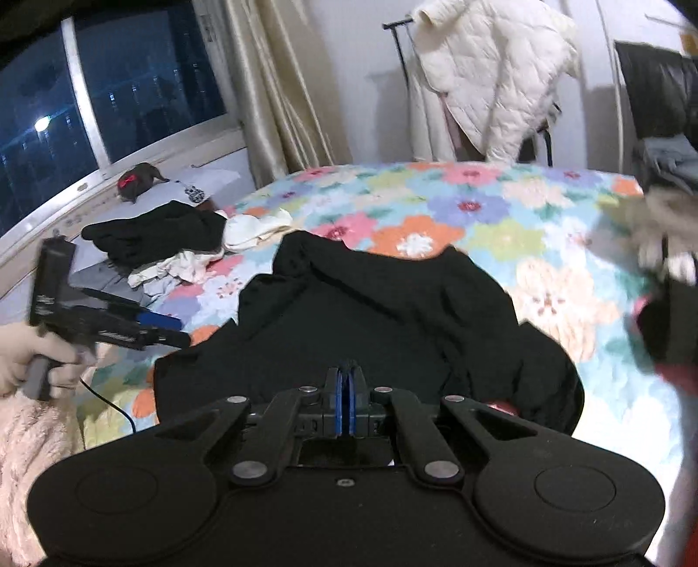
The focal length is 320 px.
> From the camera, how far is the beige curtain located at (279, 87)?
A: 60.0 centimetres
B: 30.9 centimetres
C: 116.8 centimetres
C
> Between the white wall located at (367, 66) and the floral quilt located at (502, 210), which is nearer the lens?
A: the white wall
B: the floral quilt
B
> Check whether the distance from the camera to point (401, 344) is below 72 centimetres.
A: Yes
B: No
A
